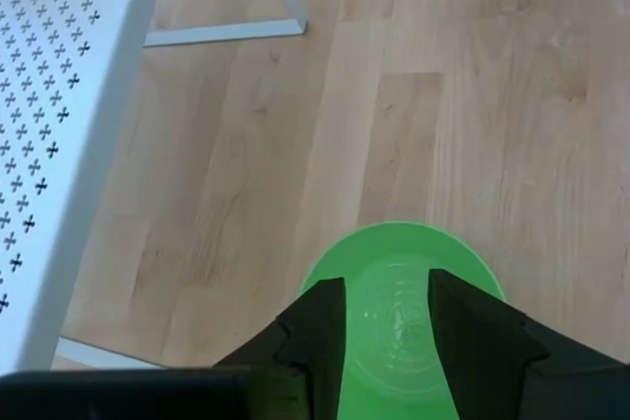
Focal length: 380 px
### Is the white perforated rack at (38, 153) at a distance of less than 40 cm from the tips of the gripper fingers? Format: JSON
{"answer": true}

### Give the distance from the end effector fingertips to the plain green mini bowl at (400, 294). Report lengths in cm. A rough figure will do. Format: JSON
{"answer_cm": 14}

